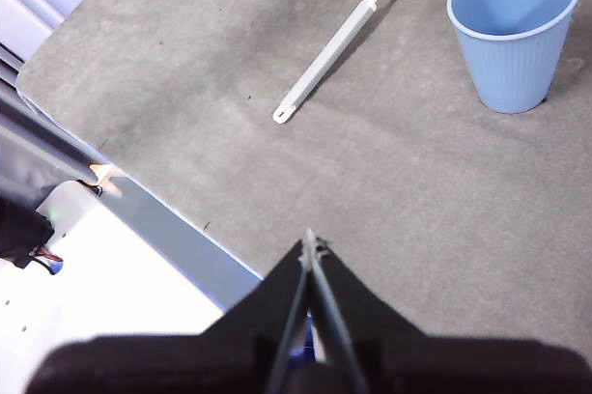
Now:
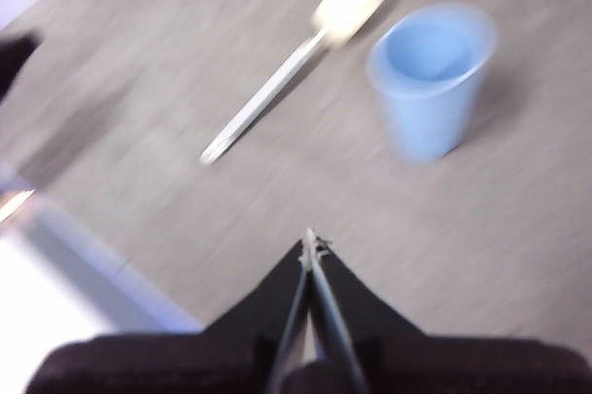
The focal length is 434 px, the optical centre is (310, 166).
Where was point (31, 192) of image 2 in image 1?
[113, 163]
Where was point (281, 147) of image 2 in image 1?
[350, 107]
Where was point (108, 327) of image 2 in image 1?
[195, 287]
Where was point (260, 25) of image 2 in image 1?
out of view
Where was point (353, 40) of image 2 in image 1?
out of view
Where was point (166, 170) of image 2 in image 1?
[237, 136]
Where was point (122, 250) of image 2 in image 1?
[202, 215]
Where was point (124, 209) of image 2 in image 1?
[200, 175]
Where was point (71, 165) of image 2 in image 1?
[147, 136]
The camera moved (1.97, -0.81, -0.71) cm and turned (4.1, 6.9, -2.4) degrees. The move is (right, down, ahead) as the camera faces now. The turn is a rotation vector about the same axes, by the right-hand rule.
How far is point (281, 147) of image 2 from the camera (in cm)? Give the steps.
In image 1: (350, 107)
Lens distortion: small
Corrected for the turn = (350, 107) rotated by (-4.1, -6.9, 2.4) degrees = (299, 139)
Disparity in x = 299 - 281 = 18 px
Pixels from centre = 299 - 310 = -11 px
Depth = (focal length * move right - pixels from centre * move ahead) / disparity = (434 * 1.97 - (-11) * (-0.71)) / 18 = (854.98 - 7.81) / 18 = 847.17 / 18 = 47.1 cm
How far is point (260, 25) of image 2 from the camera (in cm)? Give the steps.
In image 1: out of view, so can't triangulate
Depth: about 58.3 cm
